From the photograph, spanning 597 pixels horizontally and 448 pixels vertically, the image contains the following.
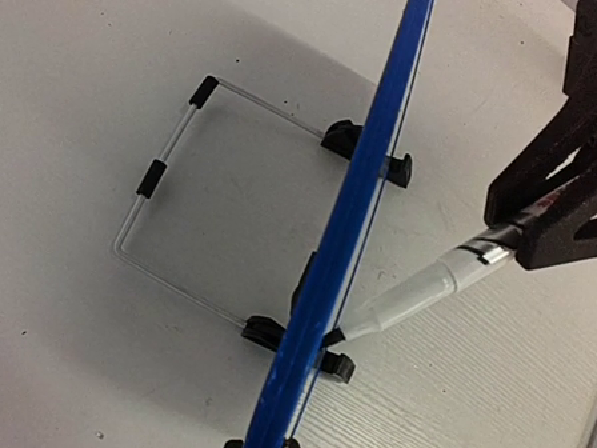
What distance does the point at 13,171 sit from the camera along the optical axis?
28.3 centimetres

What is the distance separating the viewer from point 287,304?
296 mm

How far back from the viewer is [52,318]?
0.26 metres

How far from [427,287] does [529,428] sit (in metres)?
0.29

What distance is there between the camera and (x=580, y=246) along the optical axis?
0.11 m

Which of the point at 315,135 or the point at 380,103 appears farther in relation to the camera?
the point at 315,135

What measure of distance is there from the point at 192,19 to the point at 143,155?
147mm

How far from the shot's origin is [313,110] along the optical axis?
36.0cm

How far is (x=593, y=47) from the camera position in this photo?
0.419 feet

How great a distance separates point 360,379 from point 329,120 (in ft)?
0.66

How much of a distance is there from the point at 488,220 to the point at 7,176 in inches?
12.26

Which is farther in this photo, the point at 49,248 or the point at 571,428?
the point at 571,428

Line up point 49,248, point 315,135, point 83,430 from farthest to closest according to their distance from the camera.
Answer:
point 315,135
point 49,248
point 83,430

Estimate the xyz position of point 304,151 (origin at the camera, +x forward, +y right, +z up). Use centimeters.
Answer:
(34.3, 0.5, 5.5)

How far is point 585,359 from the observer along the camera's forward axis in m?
0.34

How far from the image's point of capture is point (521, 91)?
1.439 ft

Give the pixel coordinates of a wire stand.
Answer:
[152, 179]

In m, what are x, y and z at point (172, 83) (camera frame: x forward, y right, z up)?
(0.340, -0.099, 0.112)
